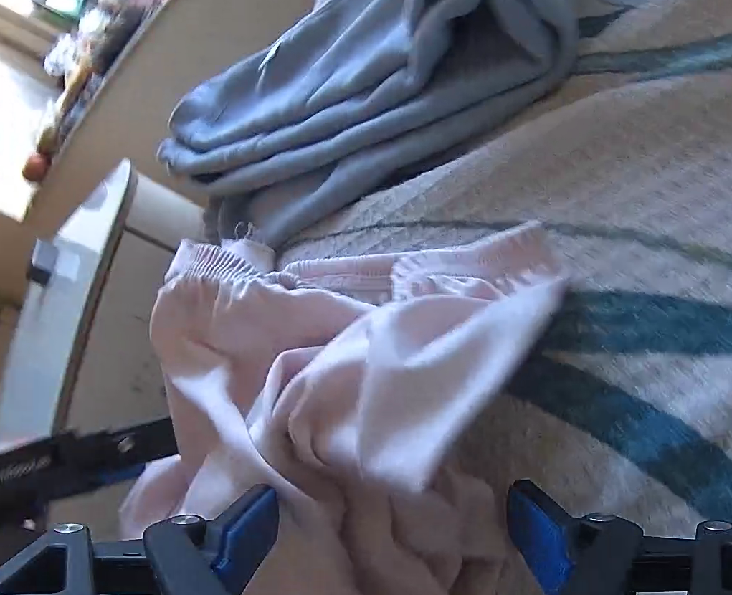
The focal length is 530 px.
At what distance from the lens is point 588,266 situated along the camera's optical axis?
0.581 ft

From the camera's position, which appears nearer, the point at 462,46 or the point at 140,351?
the point at 462,46

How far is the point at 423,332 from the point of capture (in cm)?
14.7

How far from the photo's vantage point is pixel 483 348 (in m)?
0.139

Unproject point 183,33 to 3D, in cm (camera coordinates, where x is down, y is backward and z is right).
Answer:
(-45.1, -79.1, -30.7)

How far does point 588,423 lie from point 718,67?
0.143 meters

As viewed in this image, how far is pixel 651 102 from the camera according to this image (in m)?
0.171

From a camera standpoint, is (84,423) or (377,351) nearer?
(377,351)

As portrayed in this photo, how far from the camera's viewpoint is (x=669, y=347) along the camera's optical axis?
0.485ft

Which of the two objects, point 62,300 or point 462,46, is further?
point 62,300

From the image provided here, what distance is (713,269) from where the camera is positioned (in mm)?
146

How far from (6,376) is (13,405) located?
19.3 cm

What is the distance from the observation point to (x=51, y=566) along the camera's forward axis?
0.072m

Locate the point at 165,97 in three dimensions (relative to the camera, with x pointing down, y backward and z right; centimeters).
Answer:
(-38.9, -93.1, -38.2)

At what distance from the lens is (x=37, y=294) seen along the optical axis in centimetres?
82.8

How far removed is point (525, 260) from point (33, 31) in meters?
1.838

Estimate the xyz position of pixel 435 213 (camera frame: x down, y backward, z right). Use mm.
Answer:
(-37, -231, 30)

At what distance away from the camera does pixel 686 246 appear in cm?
15.5

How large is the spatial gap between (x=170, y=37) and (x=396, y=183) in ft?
2.479

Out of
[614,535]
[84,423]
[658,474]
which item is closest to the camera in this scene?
[614,535]

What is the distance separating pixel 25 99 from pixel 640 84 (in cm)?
183.5

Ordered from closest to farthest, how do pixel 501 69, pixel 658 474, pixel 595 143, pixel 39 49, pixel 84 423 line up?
pixel 658 474
pixel 595 143
pixel 501 69
pixel 84 423
pixel 39 49

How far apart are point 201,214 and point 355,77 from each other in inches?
16.40
